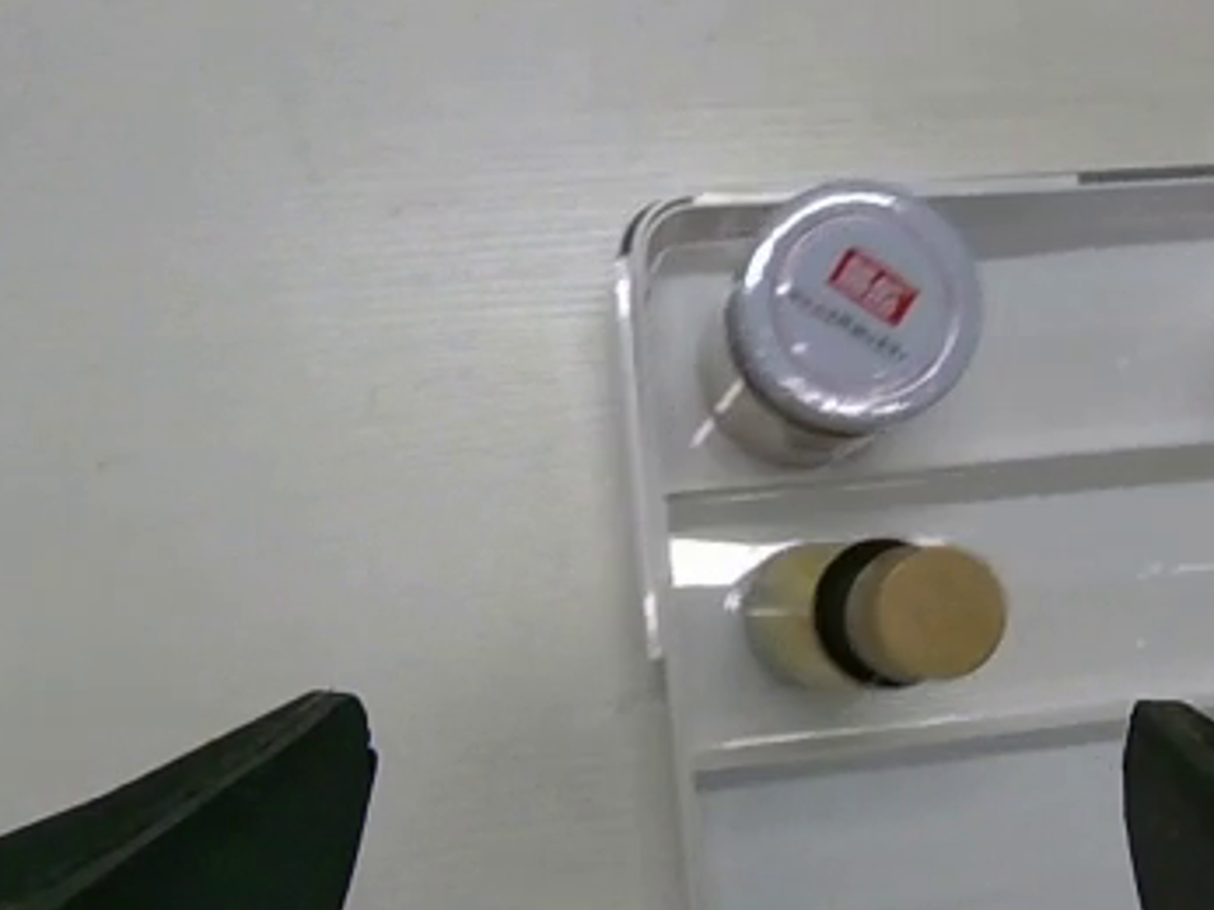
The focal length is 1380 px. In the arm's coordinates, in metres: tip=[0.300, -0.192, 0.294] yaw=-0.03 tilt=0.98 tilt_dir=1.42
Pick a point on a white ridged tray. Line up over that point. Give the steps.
White ridged tray: pixel (904, 859)
Spot straight below the gripper: (622, 703)
Error right in the image: about 0.089 m
Error up in the image: about -0.049 m
Image right, in the arm's axes = (cos(yaw), sin(yaw)) = (cos(-0.03), sin(-0.03)) = (1.000, -0.030)
Image up, in the arm's axes = (-sin(yaw), cos(yaw)) = (0.030, 1.000)
Move = error right * image right + error up * image up = 0.089 * (1.000, -0.030) + (-0.049) * (0.030, 1.000) = (0.088, -0.052) m
Goal = tip + move = (0.300, -0.192) + (0.088, -0.052) = (0.388, -0.244) m
Length of the move = sqrt(0.088^2 + (-0.052)^2) = 0.102 m
Lined up before the move (within 0.02 m)? 0.102 >= 0.02, so no
